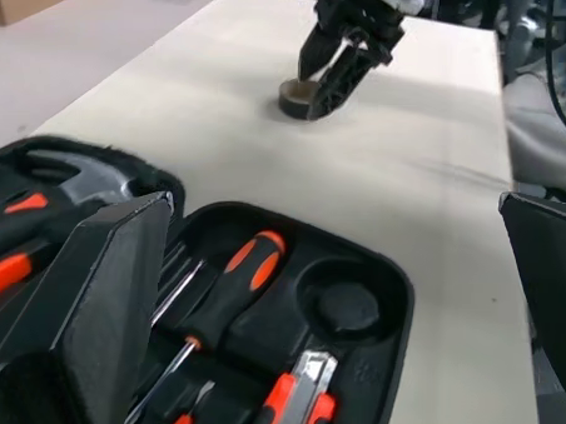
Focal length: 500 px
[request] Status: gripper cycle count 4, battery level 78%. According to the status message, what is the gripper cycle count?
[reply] 4 cycles
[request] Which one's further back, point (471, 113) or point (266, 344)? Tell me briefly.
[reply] Farther: point (471, 113)
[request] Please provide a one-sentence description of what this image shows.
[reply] A black tool case holding several hand tools lies open on a pale table, while a dark robotic gripper is positioned at a small ring-shaped roll farther back.
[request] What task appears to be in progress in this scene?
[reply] A robotic gripper appears to be picking up or putting down a small roll on the table.
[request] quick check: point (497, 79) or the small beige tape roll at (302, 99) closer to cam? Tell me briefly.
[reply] The small beige tape roll at (302, 99) is nearer the lens.
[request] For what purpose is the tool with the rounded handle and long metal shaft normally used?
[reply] Turning screws.
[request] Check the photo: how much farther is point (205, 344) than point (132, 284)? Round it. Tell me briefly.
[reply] Point (205, 344) is 16 centimetres farther back.
